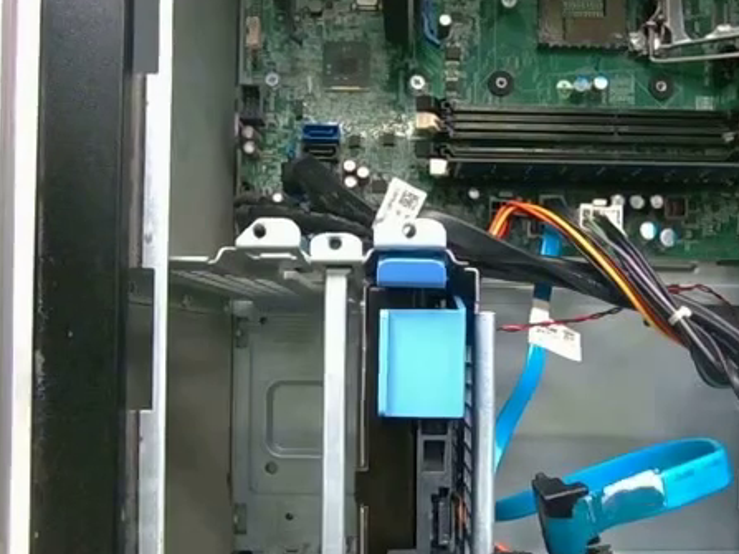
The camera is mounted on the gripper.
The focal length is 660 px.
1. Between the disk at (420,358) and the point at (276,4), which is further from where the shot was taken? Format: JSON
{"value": "point at (276,4)"}
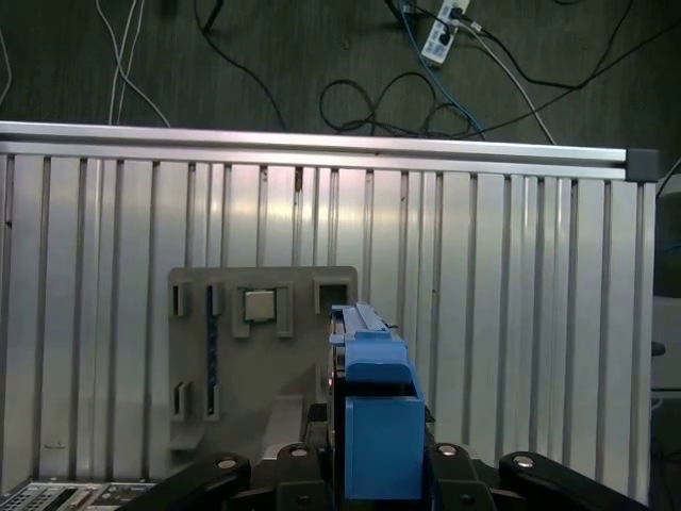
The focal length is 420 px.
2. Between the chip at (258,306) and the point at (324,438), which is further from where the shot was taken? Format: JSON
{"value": "chip at (258,306)"}
